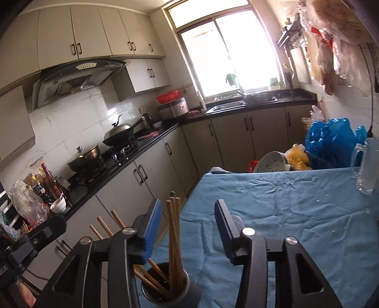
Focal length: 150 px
Which is the more faraway one, the cloth at (287, 202) or the pale perforated lid at (270, 162)?
=> pale perforated lid
From where this photo was taken, how far away is point (293, 163)? [millimeters] Digits only.
=> 637
Is the yellow bag at (297, 156) less than 300 millimeters away from where the picture was taken?
=> No.
How much distance separates the camera from point (143, 197)? [millimeters] Digits only.
=> 1076
Compute the depth difference, point (272, 87) minus point (303, 83). [millimeters] Digits only.
=> 418
4000 millimeters — is point (199, 152) closer than that to the camera?
=> Yes.
How far from the camera would you say point (194, 61) is? [millimeters] Digits only.
=> 1814
Work out how far point (89, 75) is from the camera's viewpoint. [millimeters] Digits only.
=> 906
